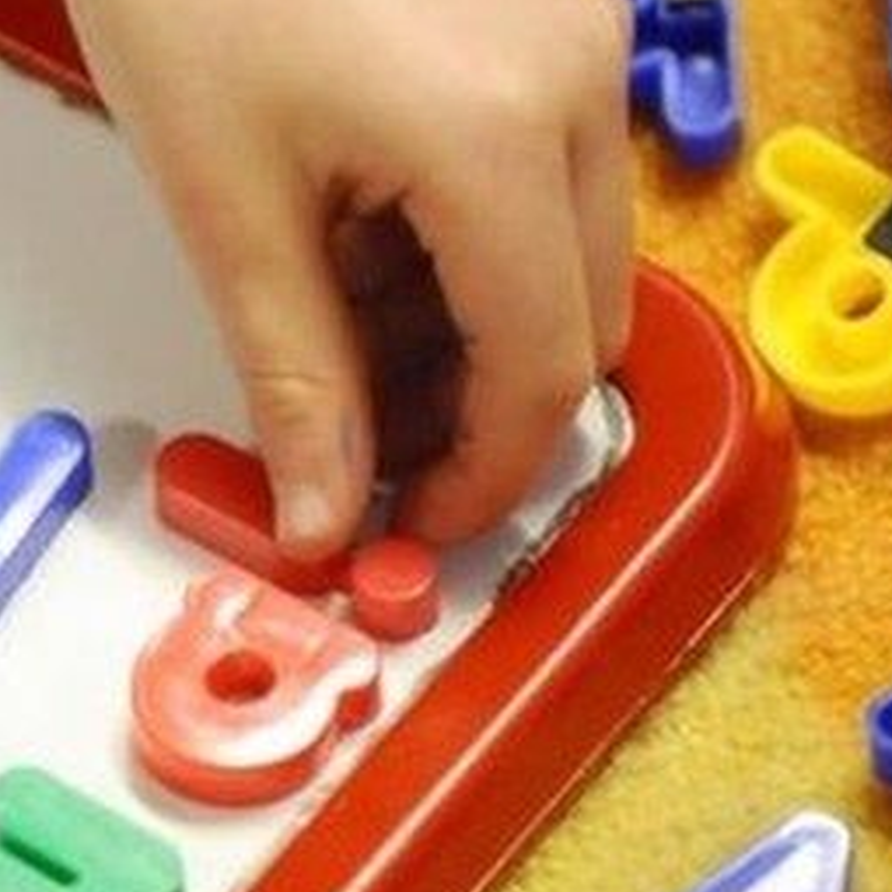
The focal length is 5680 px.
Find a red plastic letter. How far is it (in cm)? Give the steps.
Location: (250, 690)
Endpoints: (138, 746), (365, 638)
Span in pixels = √((365 - 138)² + (746 - 638)²) = 251 px
Actual span ≈ 2.8 cm
Depth = focal length × actual span / span in pixels = 5680 × 2.8 / 251 = 63.4 cm
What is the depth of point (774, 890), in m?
0.620
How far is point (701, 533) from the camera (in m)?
0.647
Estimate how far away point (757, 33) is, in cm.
71.8
